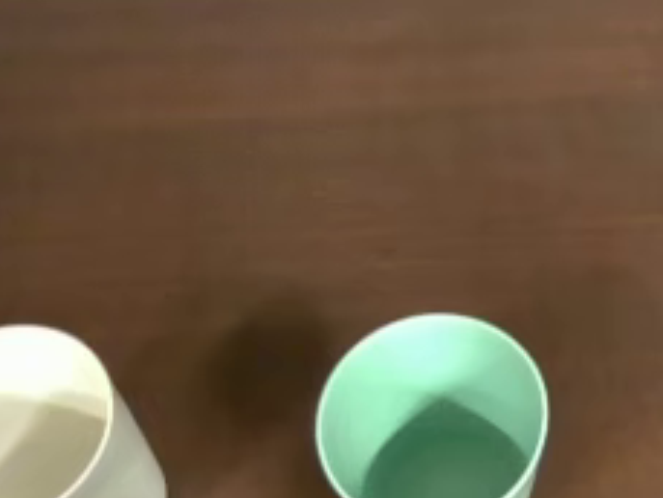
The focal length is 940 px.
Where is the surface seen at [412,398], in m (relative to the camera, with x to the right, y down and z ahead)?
(0.032, 0.057, 0.362)

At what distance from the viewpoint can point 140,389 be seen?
0.44m

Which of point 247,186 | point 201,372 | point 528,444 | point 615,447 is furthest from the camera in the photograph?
point 247,186

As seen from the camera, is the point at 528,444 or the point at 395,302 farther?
the point at 395,302

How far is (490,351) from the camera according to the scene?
0.33m

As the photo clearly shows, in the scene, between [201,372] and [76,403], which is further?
[201,372]

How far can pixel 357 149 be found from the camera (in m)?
0.50

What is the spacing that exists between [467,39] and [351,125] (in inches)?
3.36

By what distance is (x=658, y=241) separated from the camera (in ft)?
1.41

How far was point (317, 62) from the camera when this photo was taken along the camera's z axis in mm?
539

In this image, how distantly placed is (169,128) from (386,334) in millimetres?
242

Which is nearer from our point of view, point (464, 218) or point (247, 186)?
point (464, 218)

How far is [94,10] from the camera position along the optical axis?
59.4 centimetres

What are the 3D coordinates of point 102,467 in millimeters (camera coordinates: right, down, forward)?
(-74, 74, 329)

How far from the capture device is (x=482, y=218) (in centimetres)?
45.6

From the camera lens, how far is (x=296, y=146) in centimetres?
50.6

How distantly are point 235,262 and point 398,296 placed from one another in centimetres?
8.2

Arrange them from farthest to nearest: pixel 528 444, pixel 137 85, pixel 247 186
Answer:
1. pixel 137 85
2. pixel 247 186
3. pixel 528 444

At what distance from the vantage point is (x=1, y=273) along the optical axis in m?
0.49

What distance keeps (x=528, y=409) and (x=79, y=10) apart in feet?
1.28

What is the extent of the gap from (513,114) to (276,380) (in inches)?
7.36

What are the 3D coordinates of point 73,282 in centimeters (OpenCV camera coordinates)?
(-11.8, 1.8, 48.1)

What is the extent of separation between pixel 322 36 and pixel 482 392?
267mm
